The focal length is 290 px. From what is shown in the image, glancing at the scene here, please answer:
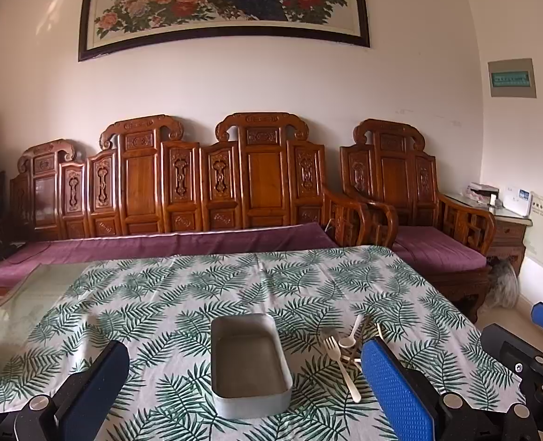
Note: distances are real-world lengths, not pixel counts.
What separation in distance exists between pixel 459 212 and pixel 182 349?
5.396ft

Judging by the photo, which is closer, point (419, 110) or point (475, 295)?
point (475, 295)

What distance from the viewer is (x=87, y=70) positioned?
4.481 ft

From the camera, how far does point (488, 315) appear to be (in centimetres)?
133.8

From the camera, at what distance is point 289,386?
1.203 feet

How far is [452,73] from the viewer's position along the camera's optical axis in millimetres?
1620

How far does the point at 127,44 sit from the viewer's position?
1356 millimetres

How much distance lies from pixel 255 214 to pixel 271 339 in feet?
3.602

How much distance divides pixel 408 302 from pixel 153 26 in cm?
187.1

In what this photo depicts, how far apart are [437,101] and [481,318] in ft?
4.718

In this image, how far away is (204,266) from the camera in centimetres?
86.4

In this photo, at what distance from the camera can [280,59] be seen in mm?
1522

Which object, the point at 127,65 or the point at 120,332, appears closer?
the point at 120,332

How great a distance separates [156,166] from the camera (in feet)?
4.995

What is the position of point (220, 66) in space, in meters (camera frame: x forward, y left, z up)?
(1.493, 0.272, 0.911)

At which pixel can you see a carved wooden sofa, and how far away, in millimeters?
(198, 195), 1558 millimeters

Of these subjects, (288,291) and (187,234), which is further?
(187,234)

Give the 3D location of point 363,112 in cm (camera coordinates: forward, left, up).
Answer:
(164.7, -57.7, 68.3)

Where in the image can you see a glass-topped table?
(25, 307)

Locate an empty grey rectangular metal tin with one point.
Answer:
(250, 365)
